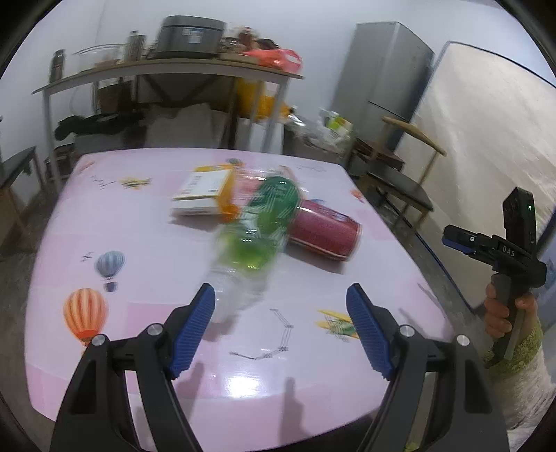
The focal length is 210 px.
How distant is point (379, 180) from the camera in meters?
0.90

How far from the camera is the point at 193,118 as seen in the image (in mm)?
1088

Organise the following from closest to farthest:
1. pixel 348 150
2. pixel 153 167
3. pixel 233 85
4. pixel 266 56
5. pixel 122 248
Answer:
pixel 122 248
pixel 153 167
pixel 266 56
pixel 233 85
pixel 348 150

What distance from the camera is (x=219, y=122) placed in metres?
1.20

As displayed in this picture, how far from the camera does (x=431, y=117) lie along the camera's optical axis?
1.21 meters

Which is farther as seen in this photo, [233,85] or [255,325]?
[233,85]

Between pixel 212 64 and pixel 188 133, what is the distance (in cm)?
64.2

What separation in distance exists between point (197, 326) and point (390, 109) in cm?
201.1

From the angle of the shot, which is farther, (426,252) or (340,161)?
(340,161)

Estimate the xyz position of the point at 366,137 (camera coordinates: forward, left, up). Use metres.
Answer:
(1.591, -0.760, 0.826)

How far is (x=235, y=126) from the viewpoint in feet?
4.69

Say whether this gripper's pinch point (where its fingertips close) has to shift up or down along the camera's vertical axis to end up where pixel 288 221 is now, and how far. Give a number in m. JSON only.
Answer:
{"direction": "up", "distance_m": 0.050}

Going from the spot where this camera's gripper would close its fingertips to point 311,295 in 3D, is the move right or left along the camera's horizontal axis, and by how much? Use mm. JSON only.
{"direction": "right", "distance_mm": 40}

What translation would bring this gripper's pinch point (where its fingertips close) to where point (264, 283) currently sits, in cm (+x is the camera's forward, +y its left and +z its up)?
(11.2, 1.5, -2.2)

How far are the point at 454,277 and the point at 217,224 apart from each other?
1.57 metres

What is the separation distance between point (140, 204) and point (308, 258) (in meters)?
0.27

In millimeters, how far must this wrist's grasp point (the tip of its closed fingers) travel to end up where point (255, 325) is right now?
92

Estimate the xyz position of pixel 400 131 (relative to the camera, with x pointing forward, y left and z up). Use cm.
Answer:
(152.1, -109.0, 91.4)

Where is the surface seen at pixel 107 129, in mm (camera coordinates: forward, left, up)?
(660, 783, 483)

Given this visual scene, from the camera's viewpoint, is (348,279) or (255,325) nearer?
(255,325)

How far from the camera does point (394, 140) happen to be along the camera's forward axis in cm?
158.7

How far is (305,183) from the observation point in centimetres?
45.8

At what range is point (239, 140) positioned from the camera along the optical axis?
1494 millimetres

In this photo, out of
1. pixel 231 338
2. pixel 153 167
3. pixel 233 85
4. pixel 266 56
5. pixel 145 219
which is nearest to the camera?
pixel 231 338

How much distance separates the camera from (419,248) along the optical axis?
1.30 meters

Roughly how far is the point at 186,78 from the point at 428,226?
2147 millimetres

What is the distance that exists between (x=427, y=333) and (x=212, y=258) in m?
0.33
